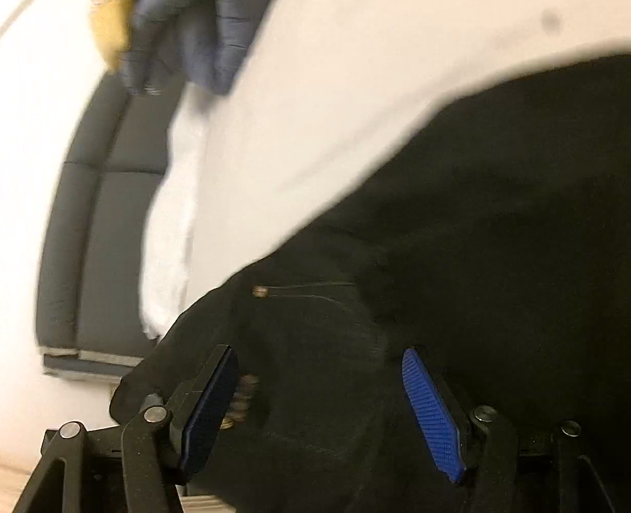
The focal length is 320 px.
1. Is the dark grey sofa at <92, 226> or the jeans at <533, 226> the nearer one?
The jeans.
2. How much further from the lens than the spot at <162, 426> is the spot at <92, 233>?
52.7 inches.
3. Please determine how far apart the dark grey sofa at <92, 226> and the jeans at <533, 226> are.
72.9 inches.
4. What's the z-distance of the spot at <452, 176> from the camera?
5.6 inches.
